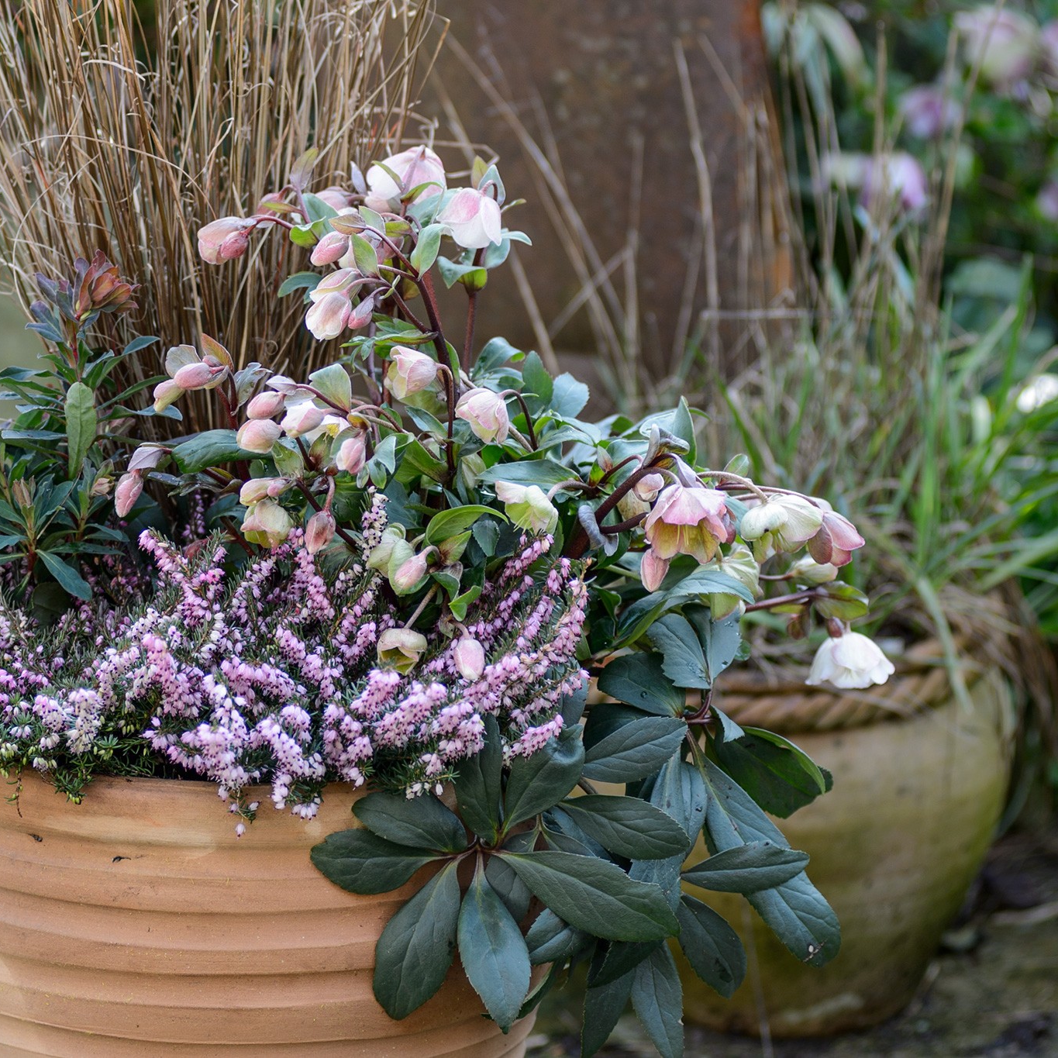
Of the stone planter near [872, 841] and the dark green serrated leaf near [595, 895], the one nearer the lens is the dark green serrated leaf.
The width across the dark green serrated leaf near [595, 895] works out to 3.4 cm.
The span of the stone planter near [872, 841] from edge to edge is 32.0 cm.
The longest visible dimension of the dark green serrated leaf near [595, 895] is 9.0 cm.
